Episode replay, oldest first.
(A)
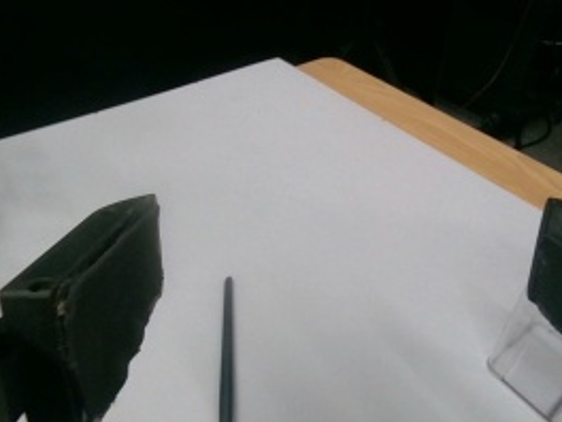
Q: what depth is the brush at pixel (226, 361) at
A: 0.287 meters.
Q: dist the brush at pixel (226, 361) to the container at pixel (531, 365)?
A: 0.175 meters.
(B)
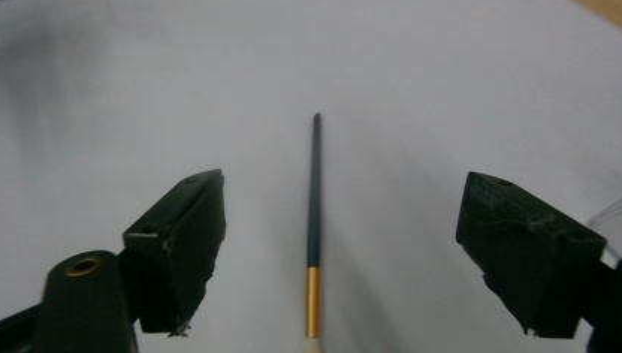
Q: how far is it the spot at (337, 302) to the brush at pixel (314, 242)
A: 0.035 meters.
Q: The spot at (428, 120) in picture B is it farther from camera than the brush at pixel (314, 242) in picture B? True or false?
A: True.
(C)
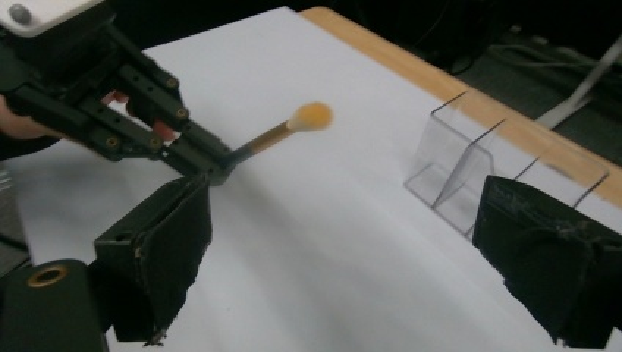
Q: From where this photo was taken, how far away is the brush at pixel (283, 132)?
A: 0.141 meters.
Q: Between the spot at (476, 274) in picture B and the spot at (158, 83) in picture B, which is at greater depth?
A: The spot at (158, 83) in picture B.
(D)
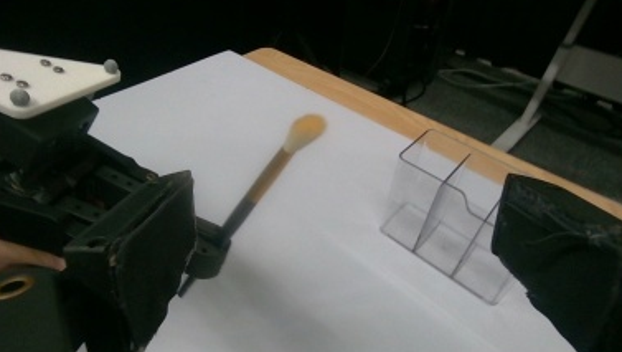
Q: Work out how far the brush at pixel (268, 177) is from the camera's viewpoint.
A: 0.163 meters.
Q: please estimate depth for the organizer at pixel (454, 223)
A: 0.302 meters.
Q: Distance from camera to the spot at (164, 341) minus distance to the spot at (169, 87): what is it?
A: -0.280 meters.
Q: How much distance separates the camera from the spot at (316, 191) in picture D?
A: 0.415 meters.
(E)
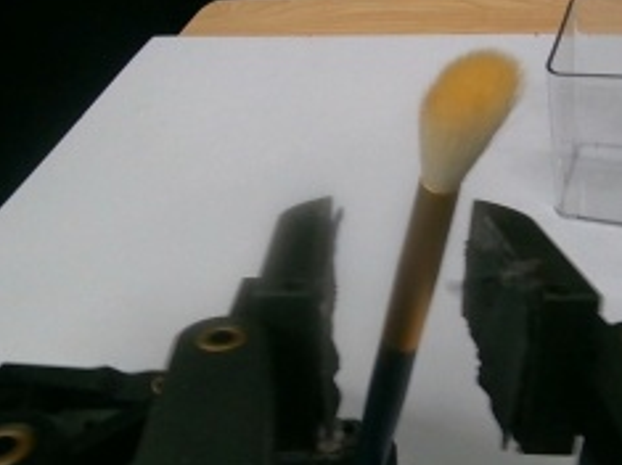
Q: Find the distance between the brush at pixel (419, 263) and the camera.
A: 0.090 meters.
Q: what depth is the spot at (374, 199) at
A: 0.367 meters.
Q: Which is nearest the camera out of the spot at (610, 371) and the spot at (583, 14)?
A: The spot at (610, 371).
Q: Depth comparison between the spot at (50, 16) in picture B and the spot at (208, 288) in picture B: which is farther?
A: The spot at (50, 16) in picture B.
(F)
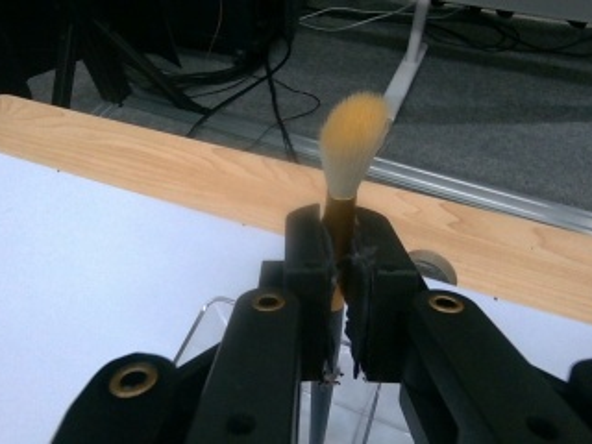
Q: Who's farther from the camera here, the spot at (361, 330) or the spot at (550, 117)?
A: The spot at (550, 117).
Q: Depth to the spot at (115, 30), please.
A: 1.280 meters.
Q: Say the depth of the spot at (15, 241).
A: 0.335 meters.
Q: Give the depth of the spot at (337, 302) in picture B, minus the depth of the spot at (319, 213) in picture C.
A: -0.153 meters.
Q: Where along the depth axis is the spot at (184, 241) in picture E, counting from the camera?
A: 0.404 meters.
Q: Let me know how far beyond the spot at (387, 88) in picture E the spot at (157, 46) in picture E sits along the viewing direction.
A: 0.170 meters.
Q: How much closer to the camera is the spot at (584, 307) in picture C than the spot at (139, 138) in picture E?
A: 0.445 meters.
